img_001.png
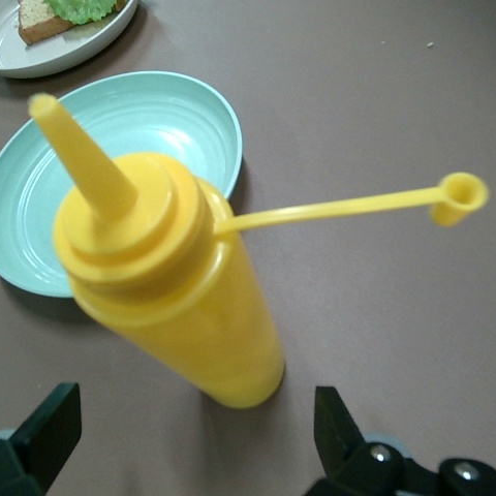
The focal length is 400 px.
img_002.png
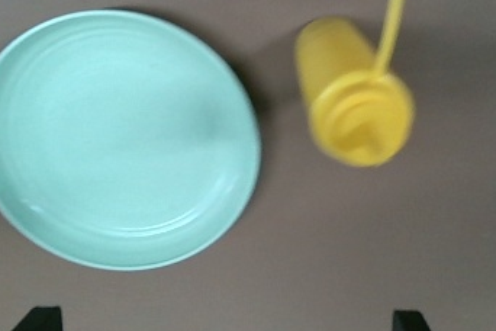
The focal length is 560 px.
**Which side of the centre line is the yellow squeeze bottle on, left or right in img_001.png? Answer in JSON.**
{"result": "left"}

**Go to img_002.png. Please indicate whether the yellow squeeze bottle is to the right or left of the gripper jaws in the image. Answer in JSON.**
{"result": "right"}

